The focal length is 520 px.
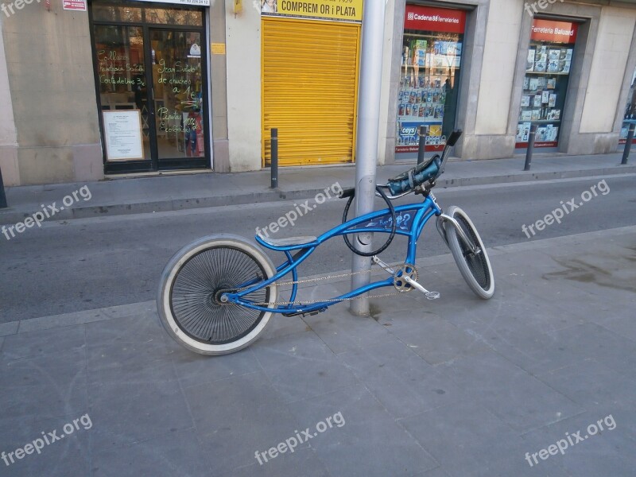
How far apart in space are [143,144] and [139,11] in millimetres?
2469

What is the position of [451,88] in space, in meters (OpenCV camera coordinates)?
(3.50, -3.94, 13.65)

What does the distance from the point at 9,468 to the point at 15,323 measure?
1.89 meters

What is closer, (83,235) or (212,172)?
(83,235)

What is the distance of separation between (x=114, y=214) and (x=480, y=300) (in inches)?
234

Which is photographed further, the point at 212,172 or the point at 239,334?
the point at 212,172

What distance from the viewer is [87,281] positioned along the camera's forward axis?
543 centimetres

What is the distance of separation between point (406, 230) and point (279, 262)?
230cm

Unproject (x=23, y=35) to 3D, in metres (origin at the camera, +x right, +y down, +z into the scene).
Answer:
(-5.00, -3.45, 8.82)

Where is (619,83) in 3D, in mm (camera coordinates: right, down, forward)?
(9025, -4625, 15531)

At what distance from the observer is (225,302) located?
3738 millimetres

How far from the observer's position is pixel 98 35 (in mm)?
9633

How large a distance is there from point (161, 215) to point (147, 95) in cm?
335

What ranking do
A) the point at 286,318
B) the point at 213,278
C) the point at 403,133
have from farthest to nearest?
the point at 403,133, the point at 286,318, the point at 213,278

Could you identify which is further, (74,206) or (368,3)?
(74,206)

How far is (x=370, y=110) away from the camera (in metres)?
4.02

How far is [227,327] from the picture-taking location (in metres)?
3.85

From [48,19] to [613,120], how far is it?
50.5 ft

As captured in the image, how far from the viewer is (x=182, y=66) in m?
10.4

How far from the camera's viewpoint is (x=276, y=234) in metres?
7.20

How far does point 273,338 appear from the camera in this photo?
13.4 ft

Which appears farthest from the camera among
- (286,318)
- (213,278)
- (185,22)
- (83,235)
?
(185,22)

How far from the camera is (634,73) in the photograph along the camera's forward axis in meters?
16.3
